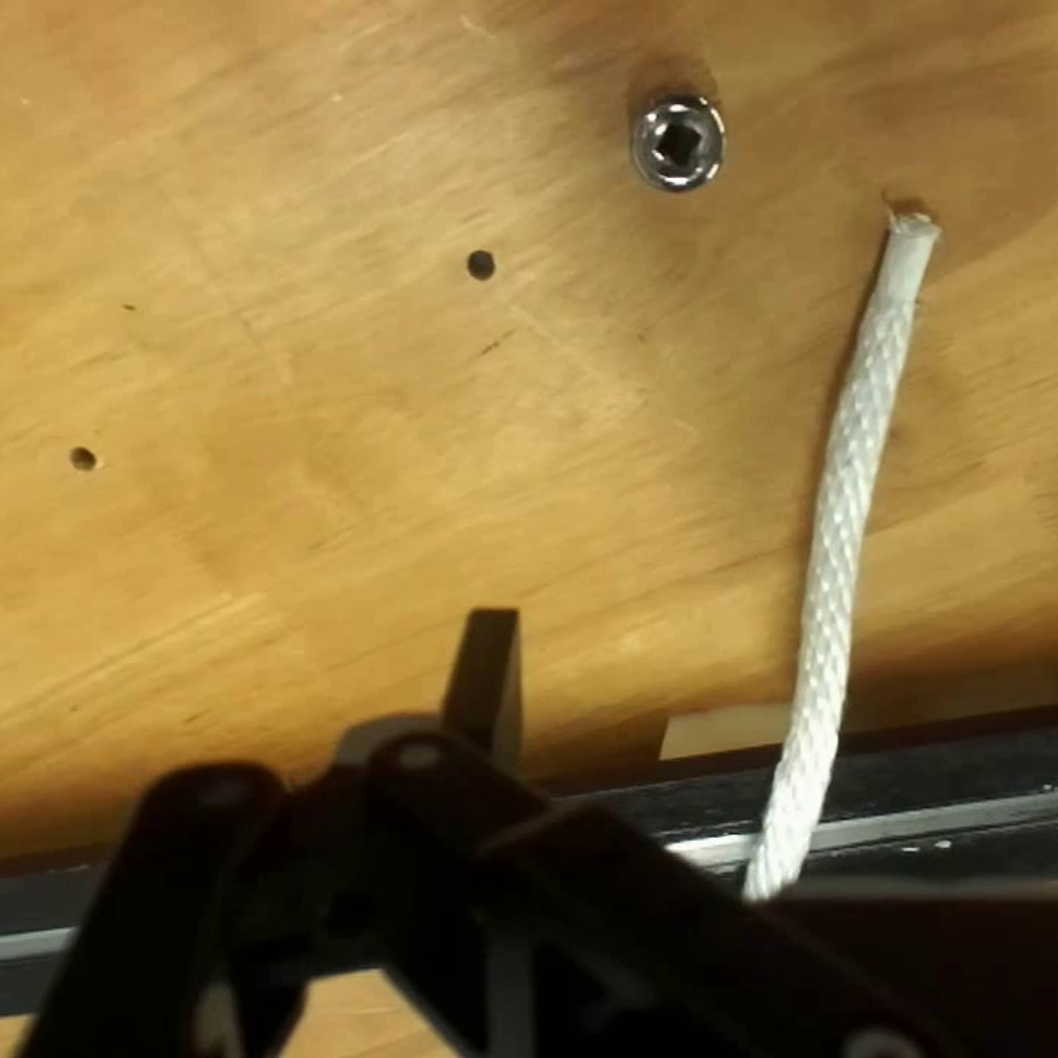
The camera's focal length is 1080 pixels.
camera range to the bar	37 cm
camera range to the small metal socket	31 cm
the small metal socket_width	3 cm
